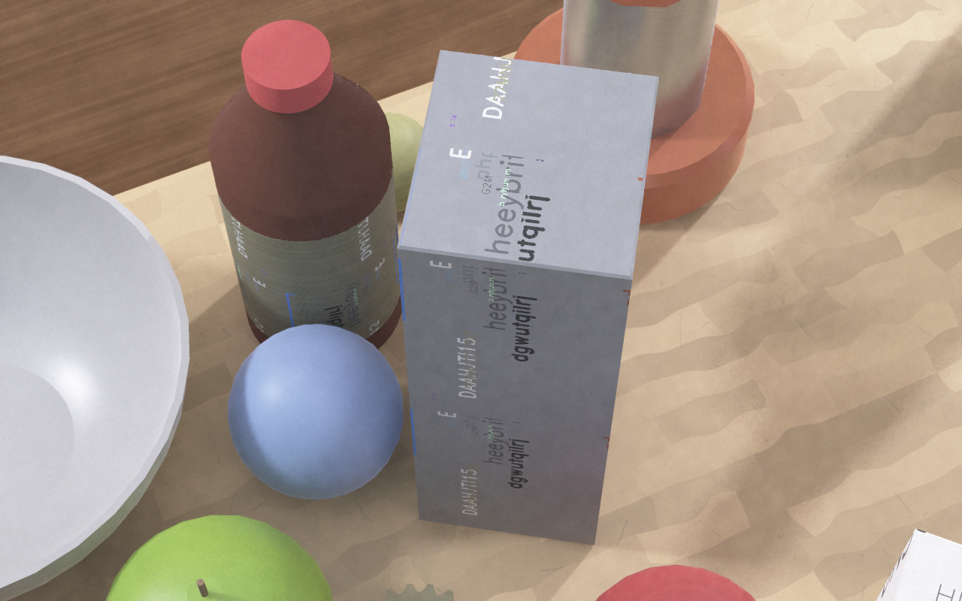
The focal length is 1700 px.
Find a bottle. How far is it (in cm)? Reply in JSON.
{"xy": [307, 190], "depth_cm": 59.5}
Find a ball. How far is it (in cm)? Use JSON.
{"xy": [316, 412], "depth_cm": 61.5}
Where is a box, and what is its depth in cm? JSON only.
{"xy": [520, 288], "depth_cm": 50.1}
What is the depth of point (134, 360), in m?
0.671
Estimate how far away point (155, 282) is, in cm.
65.2
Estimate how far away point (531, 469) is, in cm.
60.6
